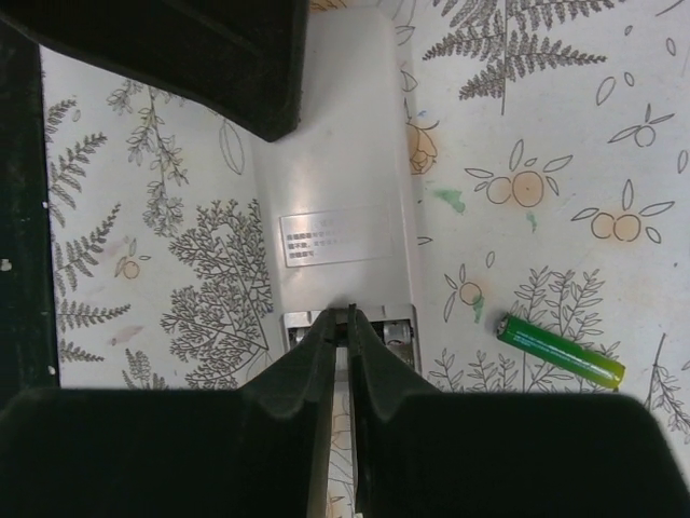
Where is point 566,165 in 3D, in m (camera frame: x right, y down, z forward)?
(0.078, -0.035, 0.149)

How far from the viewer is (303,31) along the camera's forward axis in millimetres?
103

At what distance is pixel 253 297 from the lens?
17.2cm

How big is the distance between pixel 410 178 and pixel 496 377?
8.2 cm

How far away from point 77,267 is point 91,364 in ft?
0.143

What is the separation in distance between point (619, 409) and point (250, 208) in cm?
15.1

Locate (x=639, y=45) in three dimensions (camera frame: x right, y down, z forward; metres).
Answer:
(0.099, -0.073, 0.141)

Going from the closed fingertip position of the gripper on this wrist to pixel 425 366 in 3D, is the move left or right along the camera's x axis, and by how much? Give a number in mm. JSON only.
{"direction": "right", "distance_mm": 32}

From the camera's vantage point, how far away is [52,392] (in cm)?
3.5

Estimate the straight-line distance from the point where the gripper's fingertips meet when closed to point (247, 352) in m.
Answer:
0.050

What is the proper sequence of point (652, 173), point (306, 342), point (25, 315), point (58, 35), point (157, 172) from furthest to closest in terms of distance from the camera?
point (25, 315) > point (157, 172) > point (652, 173) > point (306, 342) > point (58, 35)

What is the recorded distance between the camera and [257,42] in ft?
0.333

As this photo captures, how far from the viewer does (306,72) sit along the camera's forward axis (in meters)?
0.140

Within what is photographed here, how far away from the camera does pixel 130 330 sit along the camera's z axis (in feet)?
0.597

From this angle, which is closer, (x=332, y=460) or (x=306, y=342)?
(x=306, y=342)

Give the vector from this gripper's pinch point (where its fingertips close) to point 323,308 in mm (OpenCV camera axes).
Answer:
(-6, -3, 1)

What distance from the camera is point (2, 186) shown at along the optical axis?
188 millimetres

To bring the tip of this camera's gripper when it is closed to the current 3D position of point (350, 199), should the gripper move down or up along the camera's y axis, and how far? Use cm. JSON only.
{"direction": "up", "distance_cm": 4.1}

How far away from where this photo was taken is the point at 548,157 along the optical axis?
149 mm

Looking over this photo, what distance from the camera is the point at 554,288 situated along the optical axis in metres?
0.154

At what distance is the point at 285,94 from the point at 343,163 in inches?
1.26

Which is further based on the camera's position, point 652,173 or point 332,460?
point 332,460

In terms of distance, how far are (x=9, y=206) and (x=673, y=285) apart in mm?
272

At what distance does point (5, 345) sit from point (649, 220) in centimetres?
27.5

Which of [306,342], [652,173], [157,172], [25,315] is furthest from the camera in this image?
[25,315]

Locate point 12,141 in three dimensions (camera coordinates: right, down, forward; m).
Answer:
(-0.146, -0.054, 0.184)
